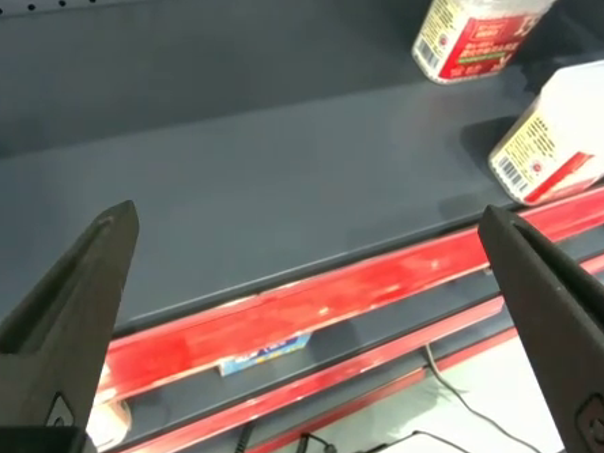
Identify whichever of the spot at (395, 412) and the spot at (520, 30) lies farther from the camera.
The spot at (395, 412)
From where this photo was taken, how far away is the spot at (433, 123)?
Around 0.384 m
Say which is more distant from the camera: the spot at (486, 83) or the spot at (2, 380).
The spot at (486, 83)
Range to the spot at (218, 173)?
Around 0.321 m
